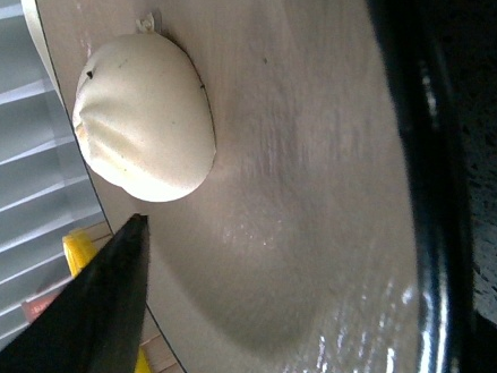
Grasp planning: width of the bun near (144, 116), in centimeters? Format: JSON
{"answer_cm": 4.4}

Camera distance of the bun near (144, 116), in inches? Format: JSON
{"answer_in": 5.1}

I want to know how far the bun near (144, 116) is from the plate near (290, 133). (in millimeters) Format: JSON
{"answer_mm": 45}

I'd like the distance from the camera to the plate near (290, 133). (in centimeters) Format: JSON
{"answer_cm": 10.3}

